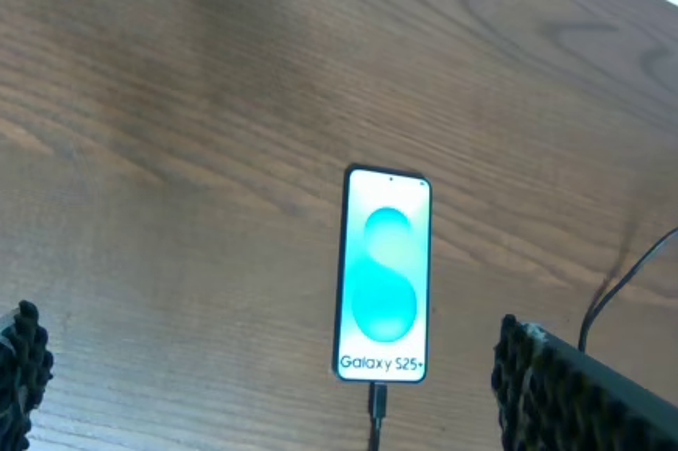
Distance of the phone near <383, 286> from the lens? 38.4 cm.
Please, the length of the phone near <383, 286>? Around 15.9 cm, longest side.
